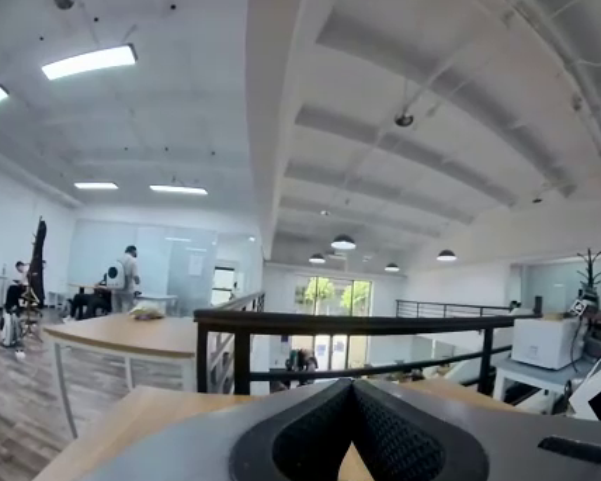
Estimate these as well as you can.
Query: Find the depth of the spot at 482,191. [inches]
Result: 142.4 inches
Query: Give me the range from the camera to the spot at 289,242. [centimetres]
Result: 672.8 centimetres
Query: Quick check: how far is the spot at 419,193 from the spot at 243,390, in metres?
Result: 5.394 metres
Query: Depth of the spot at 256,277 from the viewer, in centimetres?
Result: 554.6 centimetres
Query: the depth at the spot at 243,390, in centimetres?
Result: 65.8 centimetres
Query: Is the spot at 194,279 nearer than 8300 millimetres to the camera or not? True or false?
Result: true
